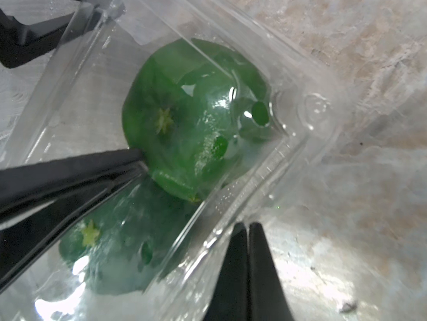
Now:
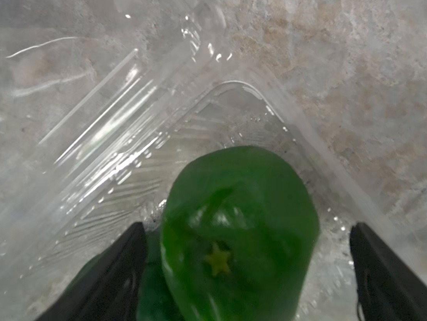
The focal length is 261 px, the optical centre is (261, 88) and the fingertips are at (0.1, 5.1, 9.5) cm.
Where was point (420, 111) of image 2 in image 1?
out of view
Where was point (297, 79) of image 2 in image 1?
[258, 5]
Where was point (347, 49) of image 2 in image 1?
out of view
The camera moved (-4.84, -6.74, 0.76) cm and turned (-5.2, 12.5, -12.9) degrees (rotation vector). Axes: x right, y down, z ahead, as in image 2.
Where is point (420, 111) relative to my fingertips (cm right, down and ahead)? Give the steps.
Same point in image 1: out of view, so can't triangulate
Depth by eye ≈ 15.3 cm
Right of the camera = (x - centre x) × depth / focal length = (420 - 261) × 15.3 / 261 = 9.3 cm
Down from the camera = (y - centre y) × depth / focal length = (111 - 88) × 15.3 / 261 = 1.3 cm
Offset = (right, down, depth) - fingertips = (9.3, 1.3, 15.3) - (0.1, 5.1, 9.5) = (9.2, -3.8, 5.8) cm
Between the fingers? no
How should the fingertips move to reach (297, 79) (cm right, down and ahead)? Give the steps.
Same point in image 1: (258, 5)
Lens distortion: small
Corrected for the turn = (258, 5) rotated by (5.2, -12.5, 12.9) degrees = (222, -29)
Parallax in y = -29 - 79 = -108 px
Pixels from centre = -29 - 88 = -117 px
Depth = (focal length × move down - pixels from centre × move ahead) / parallax = (261 × (-6.74) - (-117) × 0.76) / (-108) = (-1759.14 - (-88.92)) / (-108) = -1670.22 / (-108) = 15.5 cm
Right of the camera = (x - centre x) × depth / focal length = (297 - 261) × 15.5 / 261 = 2.1 cm
Down from the camera = (y - centre y) × depth / focal length = (79 - 88) × 15.5 / 261 = -0.5 cm
Offset = (right, down, depth) - fingertips = (2.1, -0.5, 15.5) - (0.1, 5.1, 9.5) = (2.0, -5.6, 6.0) cm
Between the fingers? no
